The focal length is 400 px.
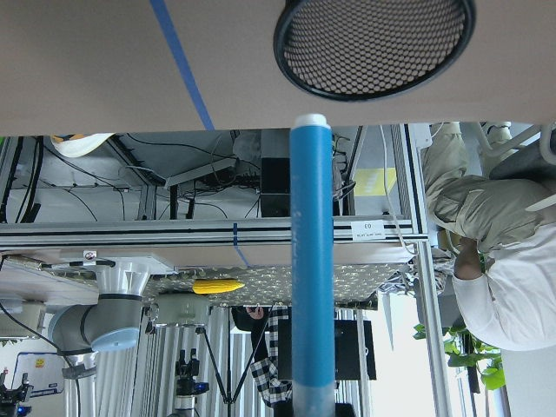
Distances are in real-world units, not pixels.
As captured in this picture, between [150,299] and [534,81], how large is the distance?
1746 mm

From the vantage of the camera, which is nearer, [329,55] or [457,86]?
[329,55]

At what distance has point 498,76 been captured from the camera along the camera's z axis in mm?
360

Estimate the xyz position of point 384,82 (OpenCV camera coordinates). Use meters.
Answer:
(0.060, -0.071, 0.227)

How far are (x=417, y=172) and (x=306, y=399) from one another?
3.260ft

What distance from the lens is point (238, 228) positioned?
1015 mm

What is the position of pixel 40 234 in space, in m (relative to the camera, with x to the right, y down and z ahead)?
(-0.621, 0.073, 1.045)

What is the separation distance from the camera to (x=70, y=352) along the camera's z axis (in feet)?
3.627

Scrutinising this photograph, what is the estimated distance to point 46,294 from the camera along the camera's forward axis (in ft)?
5.750

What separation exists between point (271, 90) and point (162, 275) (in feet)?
3.478

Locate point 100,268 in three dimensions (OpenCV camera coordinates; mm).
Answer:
(-490, 170, 1103)

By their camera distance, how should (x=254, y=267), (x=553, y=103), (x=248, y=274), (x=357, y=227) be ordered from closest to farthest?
(x=553, y=103), (x=357, y=227), (x=254, y=267), (x=248, y=274)

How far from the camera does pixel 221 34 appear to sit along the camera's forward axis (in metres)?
0.312

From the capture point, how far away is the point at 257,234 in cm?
100.4

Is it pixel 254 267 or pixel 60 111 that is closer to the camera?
pixel 60 111

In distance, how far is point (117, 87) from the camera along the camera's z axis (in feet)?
1.220

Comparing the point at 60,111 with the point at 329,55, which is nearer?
the point at 329,55

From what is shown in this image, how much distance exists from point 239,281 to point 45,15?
3.960 ft

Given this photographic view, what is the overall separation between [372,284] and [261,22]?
1371mm

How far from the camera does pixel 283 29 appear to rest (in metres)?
0.179

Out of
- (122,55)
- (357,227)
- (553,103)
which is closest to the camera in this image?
(122,55)

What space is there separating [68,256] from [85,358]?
307mm

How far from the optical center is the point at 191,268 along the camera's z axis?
1.255 metres
